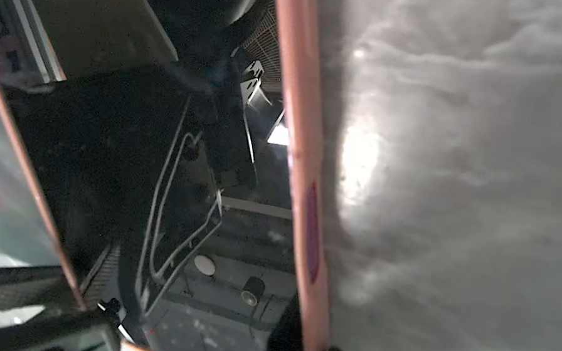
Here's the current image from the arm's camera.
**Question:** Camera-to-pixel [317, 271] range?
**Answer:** About 90 mm.

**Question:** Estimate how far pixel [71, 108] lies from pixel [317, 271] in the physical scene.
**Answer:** About 63 mm.

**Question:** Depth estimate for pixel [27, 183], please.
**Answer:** About 132 mm.

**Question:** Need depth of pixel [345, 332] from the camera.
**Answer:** About 100 mm.

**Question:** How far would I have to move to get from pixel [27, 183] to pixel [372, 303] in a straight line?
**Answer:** About 107 mm.

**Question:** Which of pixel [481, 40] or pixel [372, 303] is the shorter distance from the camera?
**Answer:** Pixel [481, 40].

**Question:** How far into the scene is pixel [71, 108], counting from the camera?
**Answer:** About 94 mm.

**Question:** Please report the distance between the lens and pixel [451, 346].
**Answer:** About 89 mm.

